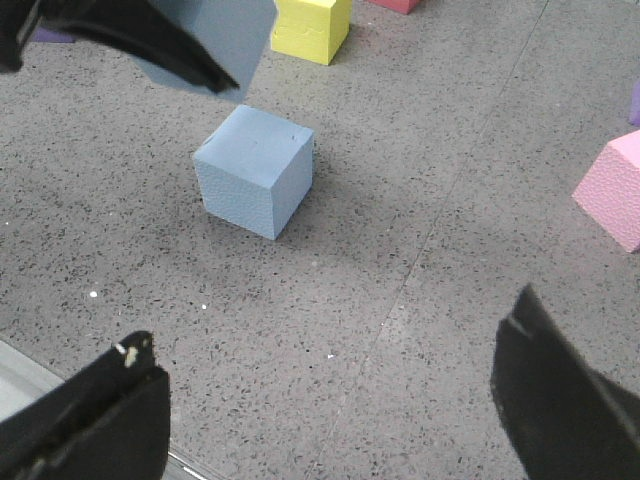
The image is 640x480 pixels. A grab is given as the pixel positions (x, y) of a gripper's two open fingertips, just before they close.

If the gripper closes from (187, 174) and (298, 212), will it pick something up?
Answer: Yes

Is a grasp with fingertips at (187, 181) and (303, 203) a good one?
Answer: Yes

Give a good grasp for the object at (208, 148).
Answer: [[193, 186], [319, 171]]

